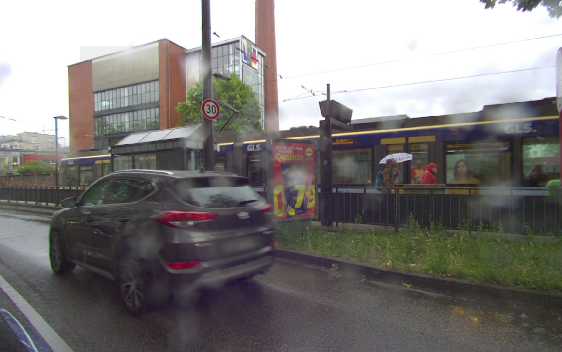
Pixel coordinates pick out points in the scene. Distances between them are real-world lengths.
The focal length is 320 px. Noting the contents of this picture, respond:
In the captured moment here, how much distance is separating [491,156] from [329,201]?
15.3 ft

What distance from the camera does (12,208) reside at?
17.7m

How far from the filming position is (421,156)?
9329 millimetres

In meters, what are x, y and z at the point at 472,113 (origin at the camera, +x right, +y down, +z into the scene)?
(5.35, -1.69, 8.92)

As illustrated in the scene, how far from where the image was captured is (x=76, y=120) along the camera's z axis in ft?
148

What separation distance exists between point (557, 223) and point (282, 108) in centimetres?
571

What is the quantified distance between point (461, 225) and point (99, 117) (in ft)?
154

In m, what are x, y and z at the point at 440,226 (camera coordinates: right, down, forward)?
(2.97, 0.92, 5.92)

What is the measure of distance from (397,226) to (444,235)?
106 cm

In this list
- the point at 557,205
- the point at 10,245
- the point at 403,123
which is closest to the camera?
the point at 557,205

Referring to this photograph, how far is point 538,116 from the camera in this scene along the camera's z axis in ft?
26.7

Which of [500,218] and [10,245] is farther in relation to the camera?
[10,245]

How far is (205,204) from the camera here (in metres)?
2.95

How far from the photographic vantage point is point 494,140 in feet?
27.7

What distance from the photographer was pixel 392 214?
7206mm

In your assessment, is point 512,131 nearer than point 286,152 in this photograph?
No

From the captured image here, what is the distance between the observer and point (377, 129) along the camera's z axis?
33.3ft

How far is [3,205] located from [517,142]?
26.2m

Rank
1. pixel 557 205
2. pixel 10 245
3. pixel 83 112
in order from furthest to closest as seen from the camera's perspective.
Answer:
pixel 83 112
pixel 10 245
pixel 557 205

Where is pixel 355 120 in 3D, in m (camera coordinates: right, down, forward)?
(2.51, -1.81, 10.64)

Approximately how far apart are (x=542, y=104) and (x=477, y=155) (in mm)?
1907

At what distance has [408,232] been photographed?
703 cm
